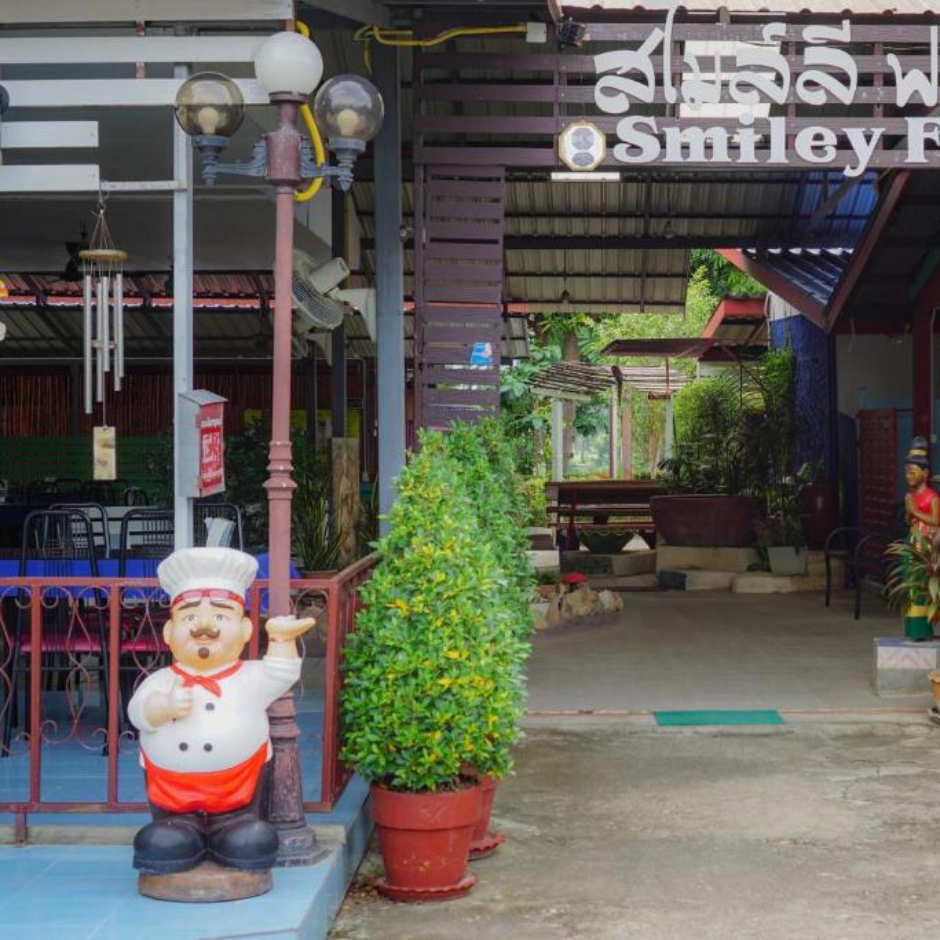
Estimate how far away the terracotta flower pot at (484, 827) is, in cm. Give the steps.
Opposite edges: (495, 779), (482, 858)
True span ≈ 31.6 cm
Apparent span = √((495 − 482)² + (858 − 779)²) = 80 px
Focal length ≈ 1460 px
Depth = focal length × true span ÷ apparent span = 1460 × 31.6 ÷ 80 = 576.7 cm
